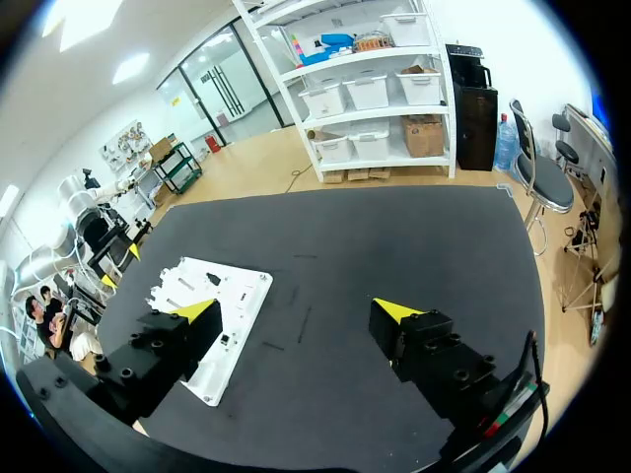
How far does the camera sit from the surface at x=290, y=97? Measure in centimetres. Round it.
approximately 123 cm
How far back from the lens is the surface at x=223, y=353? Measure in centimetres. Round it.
approximately 28 cm
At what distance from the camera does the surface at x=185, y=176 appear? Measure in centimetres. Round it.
approximately 291 cm
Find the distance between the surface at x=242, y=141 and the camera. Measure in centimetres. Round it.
approximately 340 cm
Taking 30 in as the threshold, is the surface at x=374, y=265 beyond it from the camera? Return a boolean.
false
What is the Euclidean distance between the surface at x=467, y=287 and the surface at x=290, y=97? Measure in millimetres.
approximately 1462 mm
